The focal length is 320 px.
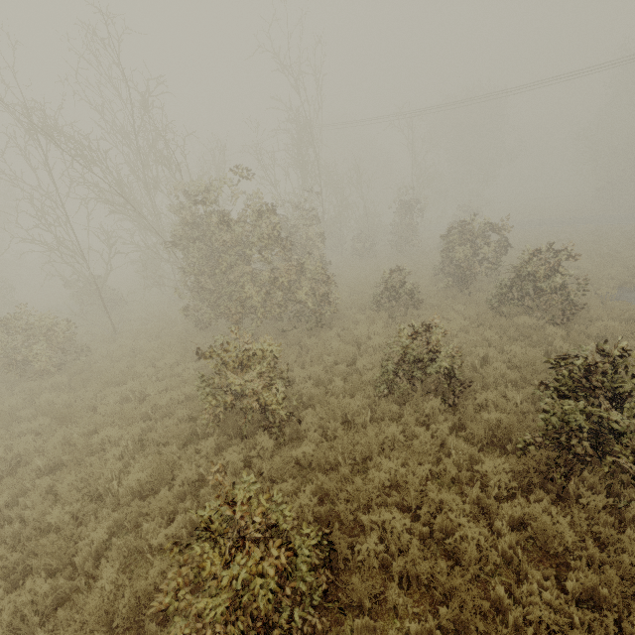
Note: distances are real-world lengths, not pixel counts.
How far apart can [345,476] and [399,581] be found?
202cm

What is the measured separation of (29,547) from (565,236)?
32.5 meters

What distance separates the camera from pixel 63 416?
8984 millimetres

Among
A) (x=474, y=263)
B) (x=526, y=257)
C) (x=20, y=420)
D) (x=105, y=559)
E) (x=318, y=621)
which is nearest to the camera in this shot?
(x=318, y=621)

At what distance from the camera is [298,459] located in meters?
7.07

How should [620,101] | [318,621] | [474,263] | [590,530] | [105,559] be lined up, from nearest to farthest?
[318,621] < [590,530] < [105,559] < [474,263] < [620,101]

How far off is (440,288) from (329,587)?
1390cm

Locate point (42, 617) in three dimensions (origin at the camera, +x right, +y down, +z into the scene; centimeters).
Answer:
(-412, 449, 475)

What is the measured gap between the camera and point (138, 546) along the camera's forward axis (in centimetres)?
539

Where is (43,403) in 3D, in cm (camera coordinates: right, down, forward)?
(-840, 263, 972)

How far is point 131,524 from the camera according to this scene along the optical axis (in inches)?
234

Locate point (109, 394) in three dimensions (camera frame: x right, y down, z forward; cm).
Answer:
(-656, 243, 1002)

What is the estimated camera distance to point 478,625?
12.2 ft

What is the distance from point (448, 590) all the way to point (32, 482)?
8.74m

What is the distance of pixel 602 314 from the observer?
1091 centimetres

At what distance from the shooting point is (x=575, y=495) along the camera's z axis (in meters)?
5.44

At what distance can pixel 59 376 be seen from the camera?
36.0 feet

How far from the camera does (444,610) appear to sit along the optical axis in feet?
13.3

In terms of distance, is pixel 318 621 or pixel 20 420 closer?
pixel 318 621

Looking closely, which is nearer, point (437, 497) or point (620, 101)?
point (437, 497)

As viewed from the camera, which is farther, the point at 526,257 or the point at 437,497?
the point at 526,257

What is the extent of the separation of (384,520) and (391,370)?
351cm
